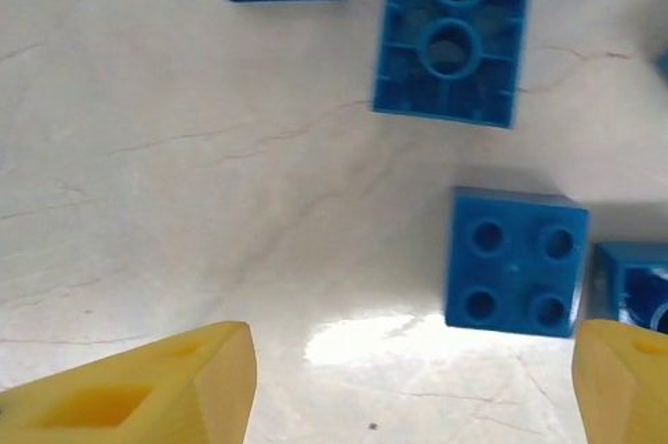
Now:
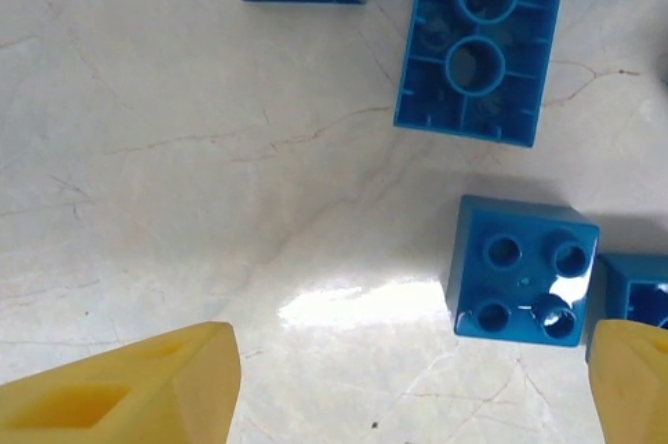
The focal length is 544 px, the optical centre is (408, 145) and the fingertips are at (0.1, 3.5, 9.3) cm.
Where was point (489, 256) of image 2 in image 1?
[474, 242]
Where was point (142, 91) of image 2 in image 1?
[138, 93]
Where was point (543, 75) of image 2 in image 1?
[519, 54]
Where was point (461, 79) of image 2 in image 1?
[439, 64]
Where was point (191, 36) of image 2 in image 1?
[183, 39]
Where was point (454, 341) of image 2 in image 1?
[451, 337]
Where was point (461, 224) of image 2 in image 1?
[450, 213]
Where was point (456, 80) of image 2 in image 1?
[433, 65]
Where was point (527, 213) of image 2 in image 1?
[514, 198]
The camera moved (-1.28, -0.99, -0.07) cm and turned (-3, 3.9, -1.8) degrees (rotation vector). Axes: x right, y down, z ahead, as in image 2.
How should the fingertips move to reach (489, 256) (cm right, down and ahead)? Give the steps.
Match in image 1: (474, 242)
Lens distortion: small
Corrected for the turn = (474, 242) rotated by (3, -3.9, 1.8) degrees = (434, 214)
Shift in x = 434 - 489 = -55 px
Pixels from centre = 434 - 408 = 26 px
Depth = (focal length · move right - pixels from centre · move ahead) / shift = (544 · (-1.28) - 26 · (-0.07)) / (-55) = (-696.32 - (-1.82)) / (-55) = -694.5 / (-55) = 12.6 cm
Right of the camera = (x - centre x) · depth / focal length = (489 - 408) · 12.6 / 544 = 1.9 cm
Down from the camera = (y - centre y) · depth / focal length = (256 - 145) · 12.6 / 544 = 2.6 cm
From the fingertips = (right, down, depth) - fingertips = (1.9, 2.6, 12.6) - (0.1, 3.5, 9.3) = (1.8, -0.9, 3.3) cm
Between the fingers? no
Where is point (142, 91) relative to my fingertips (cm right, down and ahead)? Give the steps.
Match in image 1: (138, 93)
Lens distortion: small
Corrected for the turn = (138, 93) rotated by (3, -3.9, 1.8) degrees = (90, 52)
Shift in x = 90 - 142 = -52 px
Pixels from centre = 90 - 408 = -318 px
Depth = (focal length · move right - pixels from centre · move ahead) / shift = (544 · (-1.28) - (-318) · (-0.07)) / (-52) = (-696.32 - 22.26) / (-52) = -718.58 / (-52) = 13.8 cm
Right of the camera = (x - centre x) · depth / focal length = (142 - 408) · 13.8 / 544 = -6.7 cm
Down from the camera = (y - centre y) · depth / focal length = (91 - 145) · 13.8 / 544 = -1.4 cm
From the fingertips = (right, down, depth) - fingertips = (-6.7, -1.4, 13.8) - (0.1, 3.5, 9.3) = (-6.8, -4.9, 4.5) cm
Between the fingers? no
